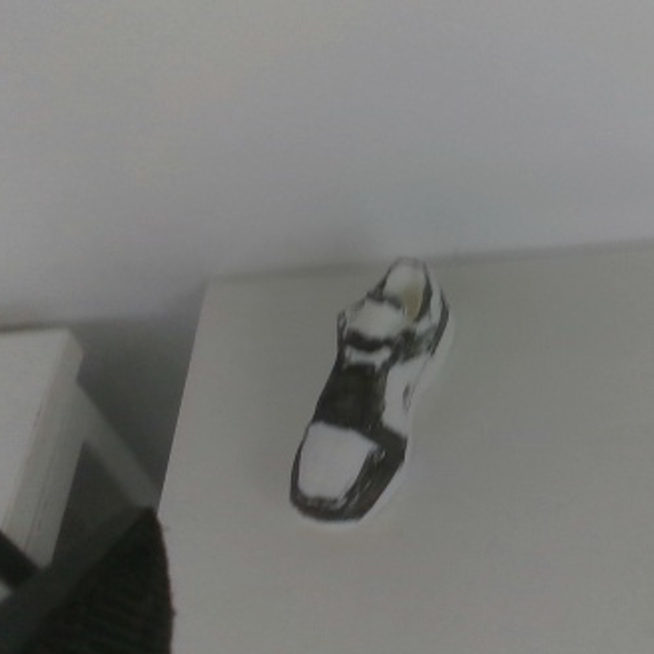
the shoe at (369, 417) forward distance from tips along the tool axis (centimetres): 33.0
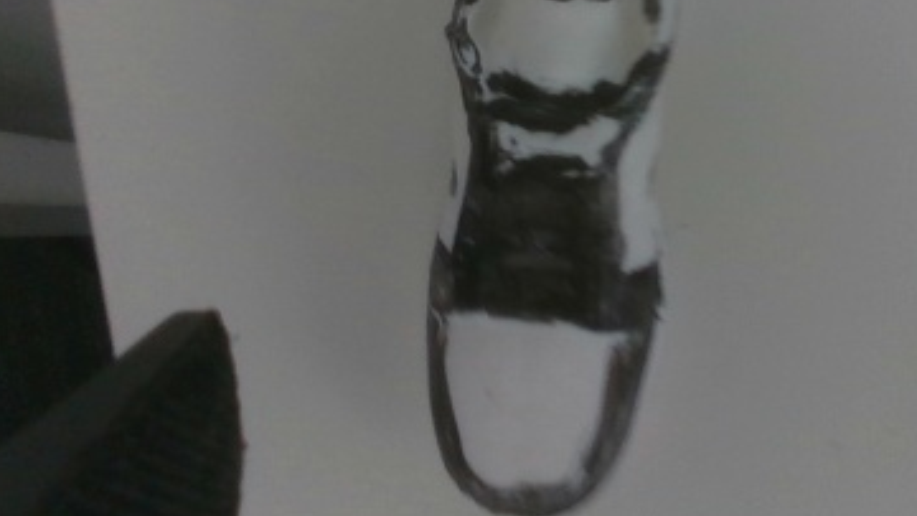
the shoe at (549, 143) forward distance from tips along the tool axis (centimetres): 13.0
